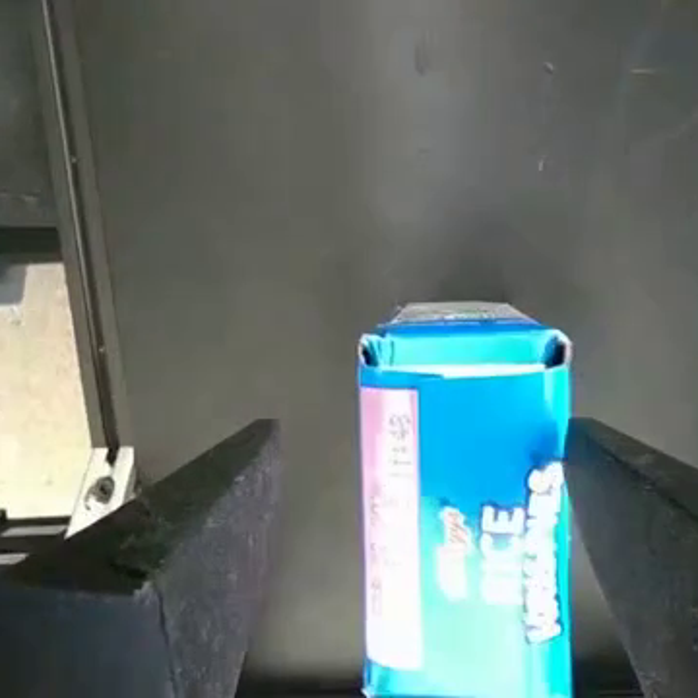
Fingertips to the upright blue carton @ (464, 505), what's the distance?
The gap is 0.5 in.
